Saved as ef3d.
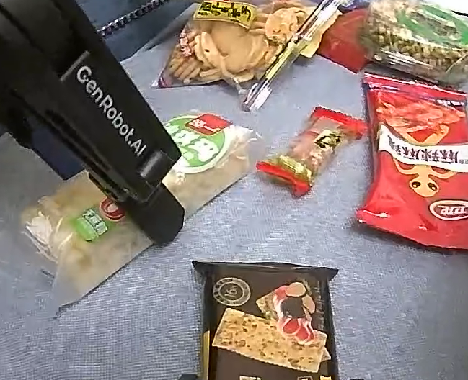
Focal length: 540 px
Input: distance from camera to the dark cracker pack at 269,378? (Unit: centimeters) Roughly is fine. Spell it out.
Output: fourteen centimetres
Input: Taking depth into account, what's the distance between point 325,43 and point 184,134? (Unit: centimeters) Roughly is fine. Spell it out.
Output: sixteen centimetres
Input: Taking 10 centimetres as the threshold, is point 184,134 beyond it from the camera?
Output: yes
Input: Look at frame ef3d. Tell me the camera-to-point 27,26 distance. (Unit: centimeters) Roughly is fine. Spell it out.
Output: eleven centimetres
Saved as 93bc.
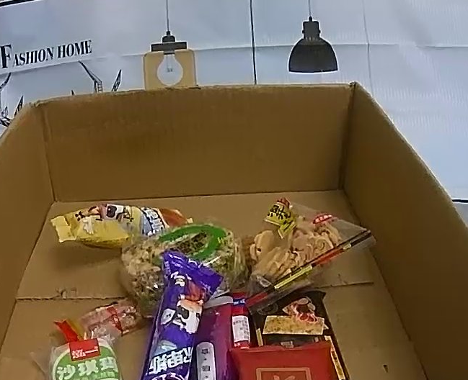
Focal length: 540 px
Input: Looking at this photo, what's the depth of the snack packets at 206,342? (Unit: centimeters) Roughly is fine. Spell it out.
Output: twenty-nine centimetres
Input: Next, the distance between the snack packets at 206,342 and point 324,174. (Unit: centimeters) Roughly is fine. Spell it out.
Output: twenty-three centimetres
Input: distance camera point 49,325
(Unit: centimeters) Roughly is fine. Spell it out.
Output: thirty-five centimetres
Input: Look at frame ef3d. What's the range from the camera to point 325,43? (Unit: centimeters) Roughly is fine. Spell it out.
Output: thirty-six centimetres
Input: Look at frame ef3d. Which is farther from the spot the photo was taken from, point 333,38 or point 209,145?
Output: point 333,38
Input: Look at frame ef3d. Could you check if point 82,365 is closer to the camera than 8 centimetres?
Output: no
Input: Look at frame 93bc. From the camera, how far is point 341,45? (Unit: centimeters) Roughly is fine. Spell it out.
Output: sixty-two centimetres
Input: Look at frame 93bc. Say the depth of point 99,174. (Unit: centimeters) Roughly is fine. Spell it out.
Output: forty-seven centimetres
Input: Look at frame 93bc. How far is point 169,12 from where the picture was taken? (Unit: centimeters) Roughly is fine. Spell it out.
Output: sixty-two centimetres
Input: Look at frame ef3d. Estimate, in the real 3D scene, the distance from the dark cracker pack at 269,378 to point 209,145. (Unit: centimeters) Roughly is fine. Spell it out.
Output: thirteen centimetres
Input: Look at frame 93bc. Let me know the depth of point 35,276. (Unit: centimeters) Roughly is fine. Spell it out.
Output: thirty-nine centimetres
